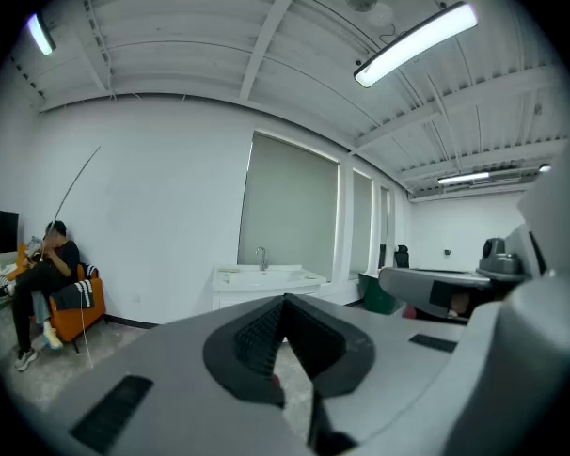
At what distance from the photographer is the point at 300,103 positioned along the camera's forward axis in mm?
1454

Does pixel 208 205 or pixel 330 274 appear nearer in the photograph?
pixel 208 205

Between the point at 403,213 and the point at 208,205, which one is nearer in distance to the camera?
the point at 208,205

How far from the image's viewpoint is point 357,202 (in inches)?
97.29

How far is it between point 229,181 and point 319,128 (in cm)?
142.6

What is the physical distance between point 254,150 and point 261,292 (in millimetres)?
1642

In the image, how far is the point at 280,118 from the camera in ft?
5.47

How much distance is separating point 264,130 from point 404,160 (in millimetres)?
2763

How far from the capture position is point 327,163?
2211 mm

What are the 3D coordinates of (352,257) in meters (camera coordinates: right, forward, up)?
(1.206, 2.383, -0.525)

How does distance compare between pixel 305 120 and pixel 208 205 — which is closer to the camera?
pixel 208 205

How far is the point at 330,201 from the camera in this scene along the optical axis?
2219 millimetres

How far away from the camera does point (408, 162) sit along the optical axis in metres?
2.24

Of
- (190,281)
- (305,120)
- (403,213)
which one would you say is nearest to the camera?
(190,281)

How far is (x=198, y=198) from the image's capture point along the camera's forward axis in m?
1.27

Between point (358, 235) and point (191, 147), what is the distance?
285.4cm

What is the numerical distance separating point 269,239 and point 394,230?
3036mm

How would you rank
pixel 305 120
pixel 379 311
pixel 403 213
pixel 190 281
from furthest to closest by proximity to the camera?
pixel 403 213 > pixel 379 311 > pixel 305 120 > pixel 190 281

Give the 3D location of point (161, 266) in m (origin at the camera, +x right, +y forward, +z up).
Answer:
(-1.199, 1.094, -0.378)

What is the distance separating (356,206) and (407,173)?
172.1cm

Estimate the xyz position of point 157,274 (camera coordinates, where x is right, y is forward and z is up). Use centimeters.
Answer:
(-124.2, 107.1, -45.4)

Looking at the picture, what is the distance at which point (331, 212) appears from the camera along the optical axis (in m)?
2.23

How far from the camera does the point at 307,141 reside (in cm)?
187.2
